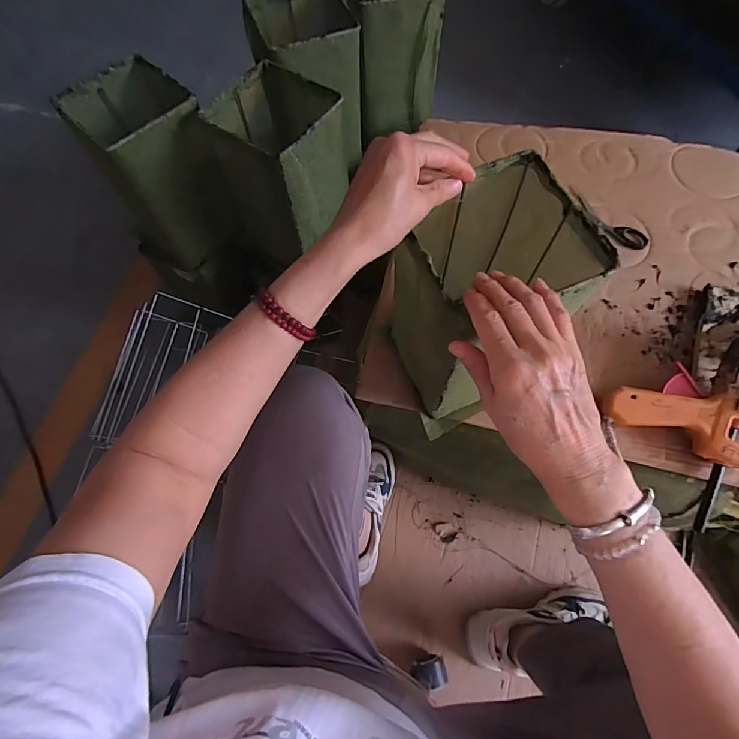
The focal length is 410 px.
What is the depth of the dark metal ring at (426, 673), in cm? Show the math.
Endpoints: (409, 673), (447, 673)
Real size: about 6.3 cm
Apparent size = 447 - 409 = 38 px
Distance from the camera = focal length * real size / apparent size = 410 * 6.3 / 38 = 68.0 cm
